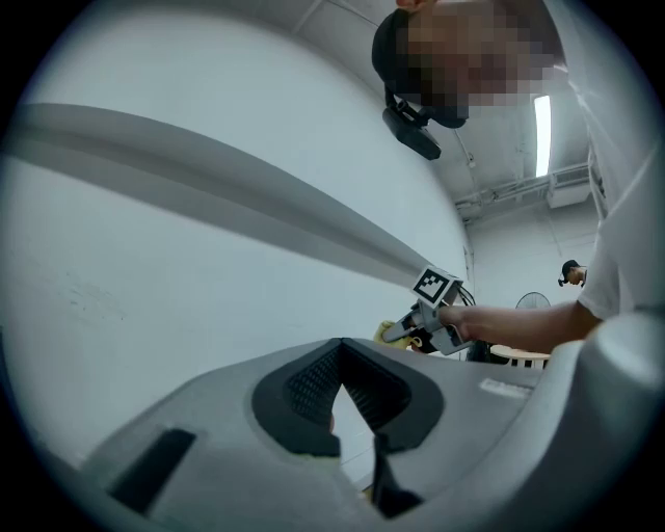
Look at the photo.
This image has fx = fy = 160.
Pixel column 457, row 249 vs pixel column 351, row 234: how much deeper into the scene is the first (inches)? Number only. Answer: 39.5
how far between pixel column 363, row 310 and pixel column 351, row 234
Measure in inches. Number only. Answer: 14.2
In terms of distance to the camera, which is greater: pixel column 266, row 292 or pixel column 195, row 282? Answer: pixel column 266, row 292
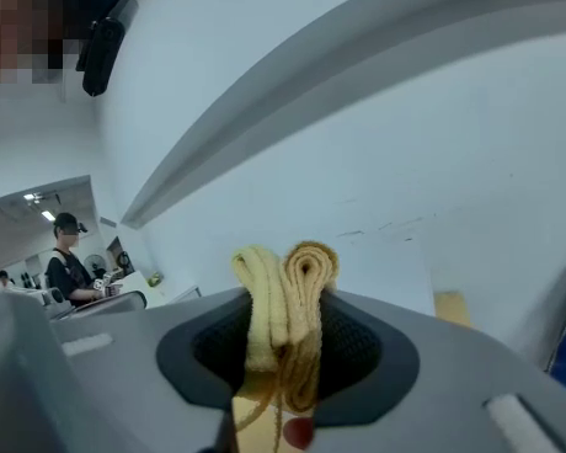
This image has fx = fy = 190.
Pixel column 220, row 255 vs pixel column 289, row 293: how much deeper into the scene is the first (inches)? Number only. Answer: 35.0
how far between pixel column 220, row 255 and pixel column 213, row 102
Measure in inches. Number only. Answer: 29.4
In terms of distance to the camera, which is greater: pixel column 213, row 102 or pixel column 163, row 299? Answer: pixel column 163, row 299
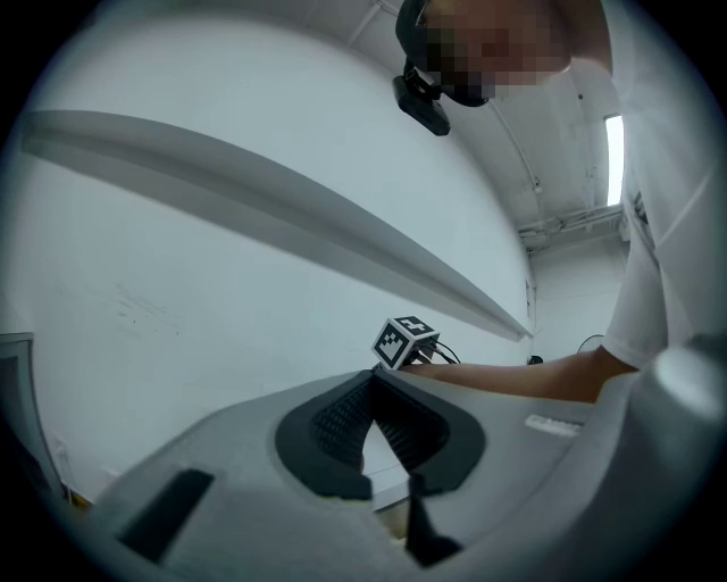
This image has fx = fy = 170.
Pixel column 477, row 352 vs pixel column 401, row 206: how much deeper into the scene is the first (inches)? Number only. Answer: 20.3
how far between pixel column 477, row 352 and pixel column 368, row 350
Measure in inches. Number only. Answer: 37.8
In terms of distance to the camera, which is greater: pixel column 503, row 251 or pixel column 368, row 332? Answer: pixel column 503, row 251
